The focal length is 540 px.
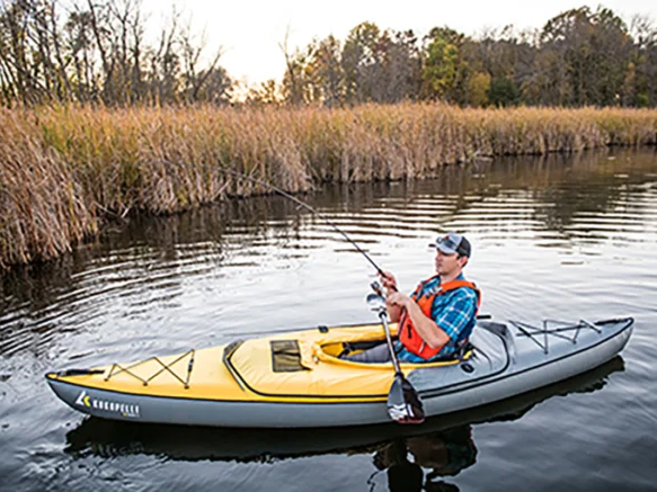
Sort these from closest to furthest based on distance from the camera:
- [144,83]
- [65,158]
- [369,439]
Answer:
1. [369,439]
2. [65,158]
3. [144,83]

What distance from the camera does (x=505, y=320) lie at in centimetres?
506

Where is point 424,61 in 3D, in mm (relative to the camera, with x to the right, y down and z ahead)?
(7281, -14039, 40866)

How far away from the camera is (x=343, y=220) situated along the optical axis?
9692 mm

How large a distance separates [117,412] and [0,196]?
173 inches

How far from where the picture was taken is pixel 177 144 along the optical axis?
993cm

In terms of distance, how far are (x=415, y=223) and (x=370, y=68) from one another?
115 ft

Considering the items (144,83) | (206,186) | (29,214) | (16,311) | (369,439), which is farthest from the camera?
(144,83)

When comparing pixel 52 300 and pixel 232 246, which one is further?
pixel 232 246

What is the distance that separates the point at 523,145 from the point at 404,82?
759 inches

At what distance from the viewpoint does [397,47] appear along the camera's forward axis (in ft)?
140

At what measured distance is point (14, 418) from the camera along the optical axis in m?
3.59

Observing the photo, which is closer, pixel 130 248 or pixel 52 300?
pixel 52 300

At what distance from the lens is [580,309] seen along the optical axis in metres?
5.29

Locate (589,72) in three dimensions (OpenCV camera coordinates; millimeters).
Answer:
(18197, -12077, 37267)

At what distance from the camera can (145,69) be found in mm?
22740

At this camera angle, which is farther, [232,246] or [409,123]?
[409,123]

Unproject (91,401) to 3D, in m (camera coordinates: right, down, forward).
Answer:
(-1.47, 0.96, 3.36)

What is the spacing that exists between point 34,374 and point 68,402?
3.26 feet

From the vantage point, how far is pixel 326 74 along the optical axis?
35975 millimetres

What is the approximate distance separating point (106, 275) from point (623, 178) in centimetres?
1297

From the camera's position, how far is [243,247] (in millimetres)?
8160

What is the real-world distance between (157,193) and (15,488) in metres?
7.25
